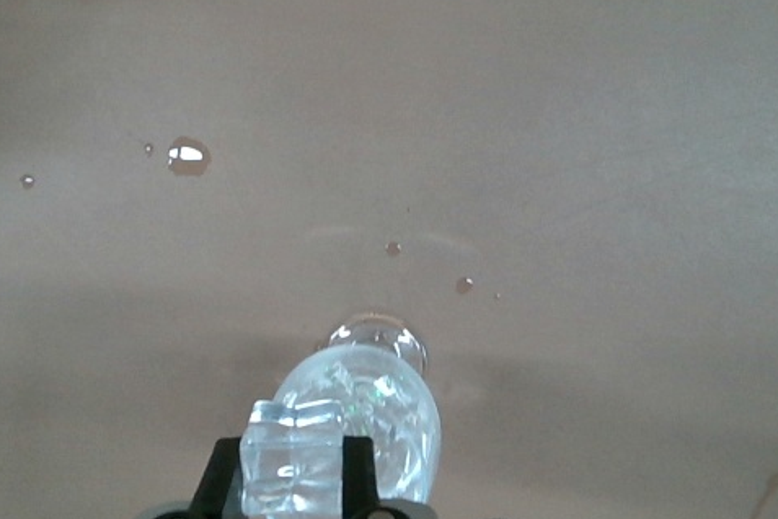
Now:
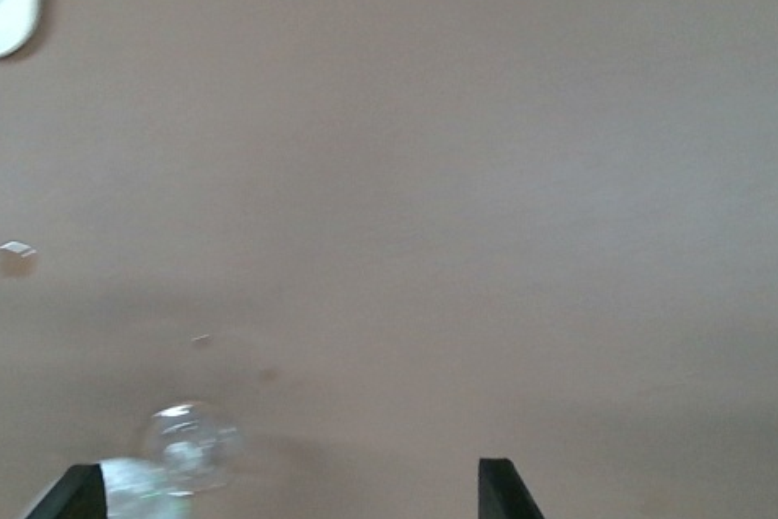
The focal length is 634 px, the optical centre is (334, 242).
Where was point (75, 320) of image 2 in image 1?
[254, 222]
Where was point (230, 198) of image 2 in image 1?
[430, 91]
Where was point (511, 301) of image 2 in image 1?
[746, 210]
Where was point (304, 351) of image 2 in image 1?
[507, 261]
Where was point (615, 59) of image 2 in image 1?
out of view
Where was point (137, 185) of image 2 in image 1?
[327, 76]
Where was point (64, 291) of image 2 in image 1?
[242, 190]
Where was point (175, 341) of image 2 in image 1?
[363, 247]
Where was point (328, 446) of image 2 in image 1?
[530, 366]
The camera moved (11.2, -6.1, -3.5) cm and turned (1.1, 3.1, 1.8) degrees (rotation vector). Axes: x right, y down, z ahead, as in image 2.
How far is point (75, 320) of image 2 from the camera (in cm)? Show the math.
Same point in image 1: (254, 222)
Lens distortion: small
With the camera's turn undone = (254, 222) rotated by (-1.1, -3.1, -1.8) degrees = (219, 237)
Shift in x = 219 - 75 = 144 px
Pixels from centre = 219 - 334 = -115 px
Depth = (focal length · move right - pixels from centre · move ahead) / shift = (634 · 11.2 - (-115) · (-3.5)) / 144 = (7100.8 - 402.5) / 144 = 6698.3 / 144 = 46.5 cm
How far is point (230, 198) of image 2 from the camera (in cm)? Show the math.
Same point in image 1: (430, 91)
Lens distortion: small
With the camera's turn undone = (430, 91) rotated by (-1.1, -3.1, -1.8) degrees = (390, 102)
Shift in x = 390 - 230 = 160 px
Pixels from centre = 390 - 334 = 56 px
Depth = (focal length · move right - pixels from centre · move ahead) / shift = (634 · 11.2 - 56 · (-3.5)) / 160 = (7100.8 - (-196)) / 160 = 7296.8 / 160 = 45.6 cm
